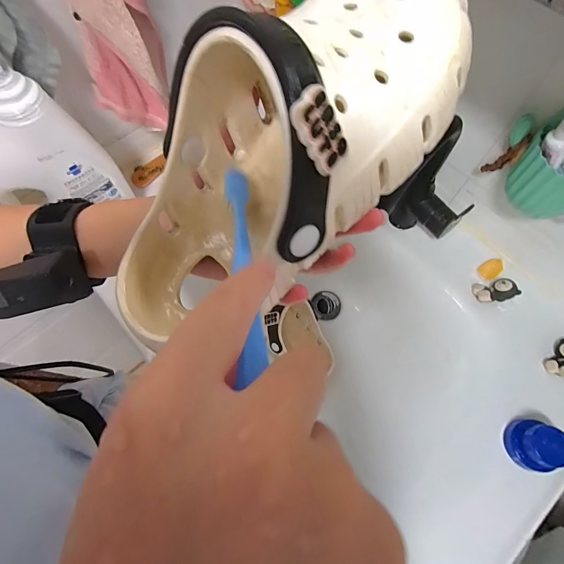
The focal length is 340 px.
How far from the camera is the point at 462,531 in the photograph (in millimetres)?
445

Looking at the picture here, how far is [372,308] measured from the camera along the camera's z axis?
619 mm

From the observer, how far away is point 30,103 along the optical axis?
375mm

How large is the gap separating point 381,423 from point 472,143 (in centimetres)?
45.5

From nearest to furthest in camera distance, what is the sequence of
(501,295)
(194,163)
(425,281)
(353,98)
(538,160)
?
(353,98) < (194,163) < (538,160) < (501,295) < (425,281)

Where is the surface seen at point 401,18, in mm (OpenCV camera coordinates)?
(57, -124, 160)

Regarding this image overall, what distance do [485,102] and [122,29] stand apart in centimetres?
44.8

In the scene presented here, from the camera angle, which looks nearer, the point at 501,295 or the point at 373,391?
the point at 501,295

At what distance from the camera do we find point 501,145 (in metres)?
0.450

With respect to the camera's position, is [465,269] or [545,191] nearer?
[545,191]

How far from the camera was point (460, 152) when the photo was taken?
482 mm

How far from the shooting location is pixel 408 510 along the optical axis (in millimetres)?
493

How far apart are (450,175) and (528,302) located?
22.9cm

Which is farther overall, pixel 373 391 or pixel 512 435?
pixel 373 391

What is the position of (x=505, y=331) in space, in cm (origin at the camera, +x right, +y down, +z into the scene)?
(34.9, 7.7, 53.1)

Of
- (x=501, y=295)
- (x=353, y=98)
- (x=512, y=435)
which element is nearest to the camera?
(x=353, y=98)

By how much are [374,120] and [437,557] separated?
53.8cm

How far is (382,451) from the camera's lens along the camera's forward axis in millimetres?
559

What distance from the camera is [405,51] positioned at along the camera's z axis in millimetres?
158

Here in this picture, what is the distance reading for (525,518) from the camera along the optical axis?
42.6 centimetres

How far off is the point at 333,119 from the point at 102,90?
1.602 feet

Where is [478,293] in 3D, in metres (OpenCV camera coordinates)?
(0.300, 0.017, 0.518)

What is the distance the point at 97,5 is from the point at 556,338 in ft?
2.420
